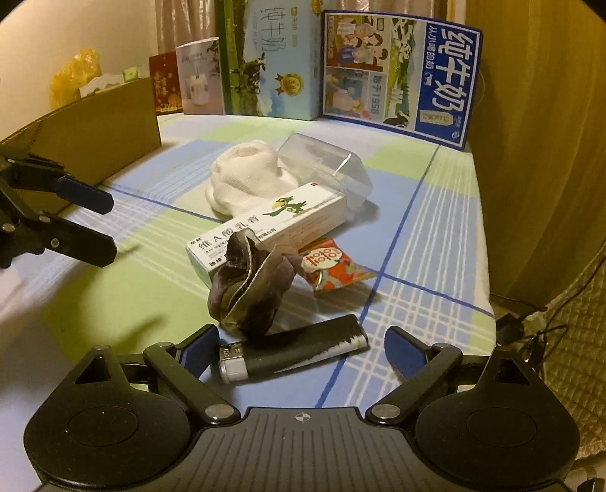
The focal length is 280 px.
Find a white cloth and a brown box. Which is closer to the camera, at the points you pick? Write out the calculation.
White cloth: at (247, 175), depth ≈ 23.7 cm
Brown box: at (95, 135), depth ≈ 29.1 cm
Compare the depths: 23.7 < 29.1
Closer to the camera: white cloth
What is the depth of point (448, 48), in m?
0.305
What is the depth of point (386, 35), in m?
0.343
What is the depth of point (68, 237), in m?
0.109
